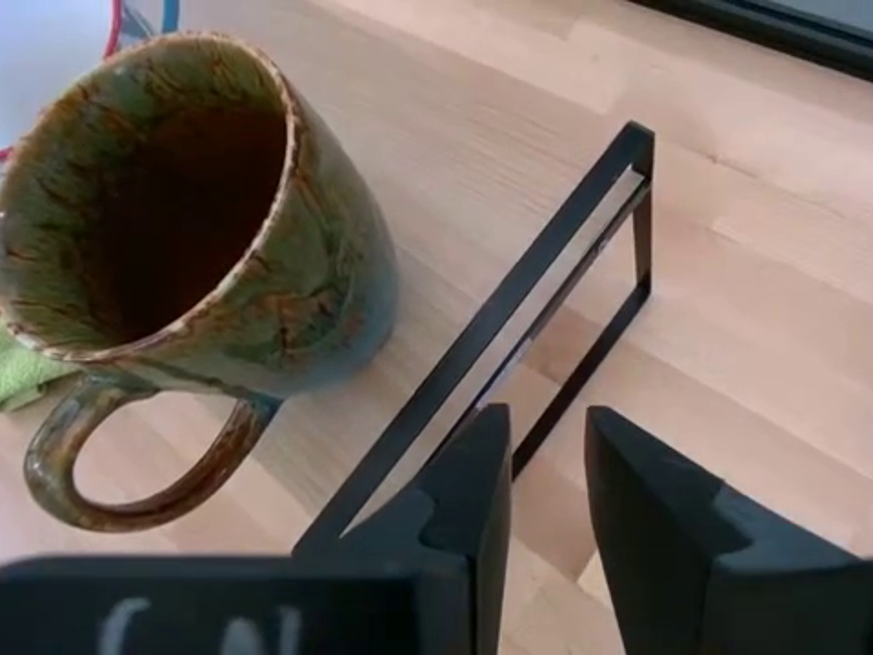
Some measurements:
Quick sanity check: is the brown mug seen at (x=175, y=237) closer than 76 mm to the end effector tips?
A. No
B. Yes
A
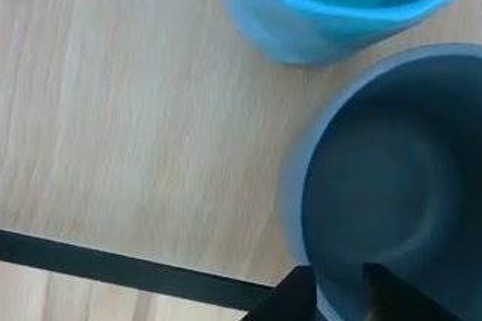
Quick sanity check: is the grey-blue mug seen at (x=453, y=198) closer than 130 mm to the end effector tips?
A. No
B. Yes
B
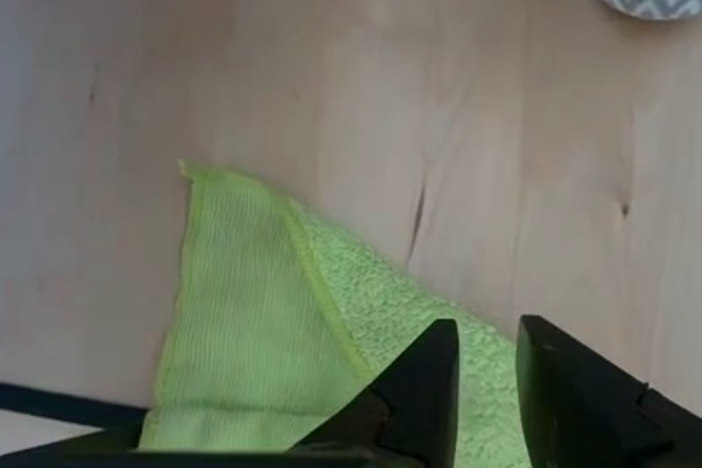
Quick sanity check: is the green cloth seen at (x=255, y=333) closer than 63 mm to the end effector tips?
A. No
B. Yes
A
